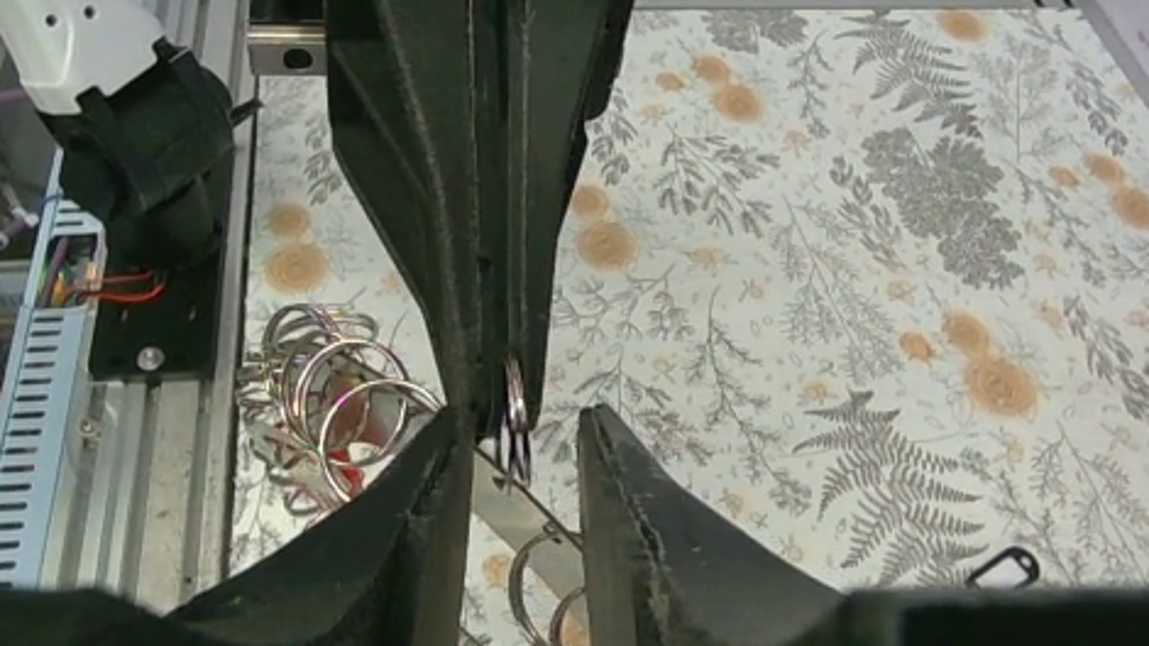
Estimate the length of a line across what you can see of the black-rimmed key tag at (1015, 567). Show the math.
Physical span ≈ 3.5 cm
Endpoints: (979, 567), (1040, 567)
Span in pixels = 1040 - 979 = 61 px
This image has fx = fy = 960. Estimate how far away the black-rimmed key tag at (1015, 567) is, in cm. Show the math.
Distance = focal length · physical span / span in pixels = 960 · 3.5 / 61 = 55.1 cm
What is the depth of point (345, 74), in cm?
18.6
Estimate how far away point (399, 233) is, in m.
0.184
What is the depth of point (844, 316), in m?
0.622
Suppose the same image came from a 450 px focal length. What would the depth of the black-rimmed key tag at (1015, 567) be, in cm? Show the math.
Distance = focal length · physical span / span in pixels = 450 · 3.5 / 61 = 25.8 cm
